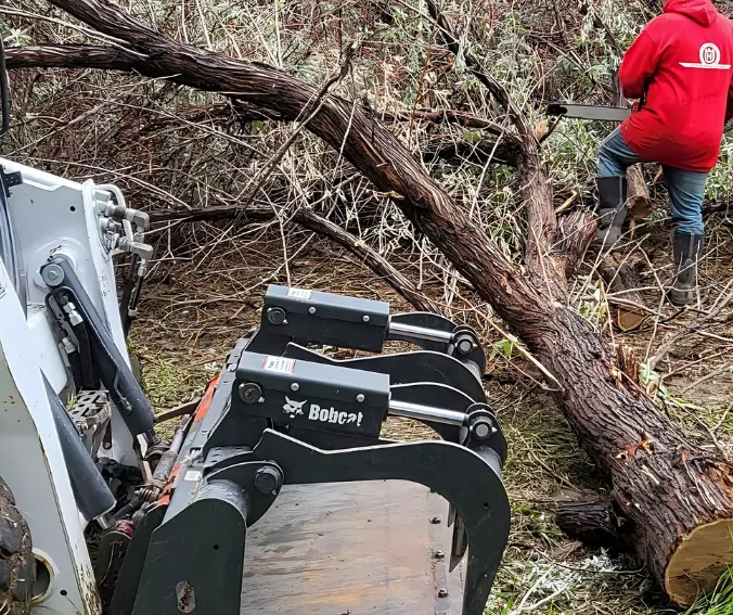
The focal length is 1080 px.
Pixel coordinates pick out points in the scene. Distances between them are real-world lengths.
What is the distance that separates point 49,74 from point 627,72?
336 cm

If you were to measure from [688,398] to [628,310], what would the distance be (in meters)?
1.18

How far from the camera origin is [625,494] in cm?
353

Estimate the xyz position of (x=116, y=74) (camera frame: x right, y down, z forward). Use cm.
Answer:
(-139, -130, 607)

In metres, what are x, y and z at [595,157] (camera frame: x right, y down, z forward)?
(1.50, -0.98, 6.94)

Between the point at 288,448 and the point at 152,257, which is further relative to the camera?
the point at 152,257

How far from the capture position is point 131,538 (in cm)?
275

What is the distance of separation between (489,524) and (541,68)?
5226 millimetres

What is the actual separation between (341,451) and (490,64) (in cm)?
464

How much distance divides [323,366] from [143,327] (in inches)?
133

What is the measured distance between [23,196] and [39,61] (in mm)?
1435

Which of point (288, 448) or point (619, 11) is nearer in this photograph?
point (288, 448)

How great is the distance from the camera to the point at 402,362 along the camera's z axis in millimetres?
3381

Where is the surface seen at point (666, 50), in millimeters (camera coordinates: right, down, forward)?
(1746, -1492, 6076)

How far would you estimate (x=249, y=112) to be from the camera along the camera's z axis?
5129mm

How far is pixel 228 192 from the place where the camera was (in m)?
6.53

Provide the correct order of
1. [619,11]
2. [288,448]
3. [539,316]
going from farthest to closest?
1. [619,11]
2. [539,316]
3. [288,448]

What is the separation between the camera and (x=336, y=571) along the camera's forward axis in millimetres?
3273

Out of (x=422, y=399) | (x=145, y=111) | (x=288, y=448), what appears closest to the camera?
(x=288, y=448)

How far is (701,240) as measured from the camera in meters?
6.40

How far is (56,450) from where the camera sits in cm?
274

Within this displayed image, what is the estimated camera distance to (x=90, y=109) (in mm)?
6038

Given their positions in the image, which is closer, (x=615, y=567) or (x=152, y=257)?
(x=615, y=567)
